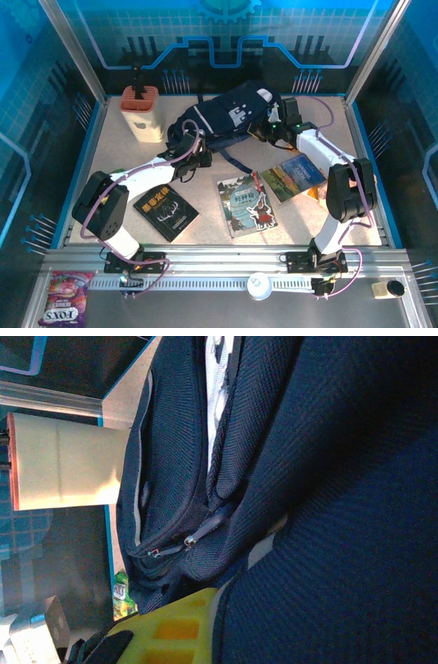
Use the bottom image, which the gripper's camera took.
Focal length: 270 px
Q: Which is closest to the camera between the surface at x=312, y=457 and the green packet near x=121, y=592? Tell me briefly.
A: the surface at x=312, y=457
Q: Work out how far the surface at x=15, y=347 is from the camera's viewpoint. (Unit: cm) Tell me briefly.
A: About 48.6 cm from the camera.
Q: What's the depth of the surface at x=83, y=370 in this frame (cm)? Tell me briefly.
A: Around 57.6 cm.
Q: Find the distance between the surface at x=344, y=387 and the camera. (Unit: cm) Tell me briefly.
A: About 5.4 cm.
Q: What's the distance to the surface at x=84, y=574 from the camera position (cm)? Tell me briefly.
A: Around 69.1 cm.
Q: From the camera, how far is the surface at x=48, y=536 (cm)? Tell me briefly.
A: Looks like 64.8 cm.
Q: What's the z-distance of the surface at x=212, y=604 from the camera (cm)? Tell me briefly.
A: Estimated at 7.4 cm.
